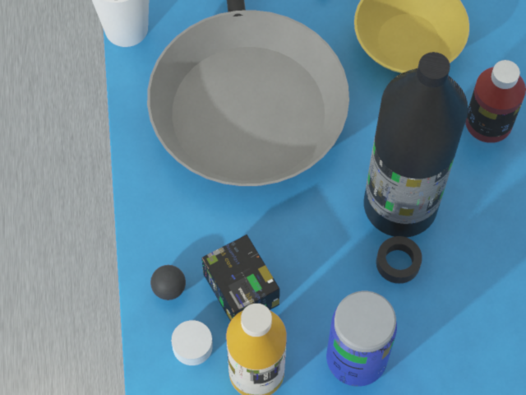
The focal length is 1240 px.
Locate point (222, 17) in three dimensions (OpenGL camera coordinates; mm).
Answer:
(-50, 220, -1526)

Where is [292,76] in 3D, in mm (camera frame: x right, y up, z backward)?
(36, 150, -1536)

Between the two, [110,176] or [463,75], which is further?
[110,176]

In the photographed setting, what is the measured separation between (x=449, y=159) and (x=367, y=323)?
7.53 inches

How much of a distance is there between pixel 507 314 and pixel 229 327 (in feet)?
1.120

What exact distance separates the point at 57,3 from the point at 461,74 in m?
1.184

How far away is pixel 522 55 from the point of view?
1.554 m

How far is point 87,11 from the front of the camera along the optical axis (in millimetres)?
2489

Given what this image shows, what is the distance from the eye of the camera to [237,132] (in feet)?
4.927

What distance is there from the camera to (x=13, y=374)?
2169mm

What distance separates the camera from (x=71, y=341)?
2.194 meters

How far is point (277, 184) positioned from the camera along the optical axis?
147.7 cm

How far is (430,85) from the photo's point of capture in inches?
46.90

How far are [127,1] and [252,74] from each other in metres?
0.185

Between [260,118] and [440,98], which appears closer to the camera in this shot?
[440,98]

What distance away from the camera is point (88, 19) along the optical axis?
8.140ft

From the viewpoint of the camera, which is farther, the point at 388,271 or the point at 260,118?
the point at 260,118
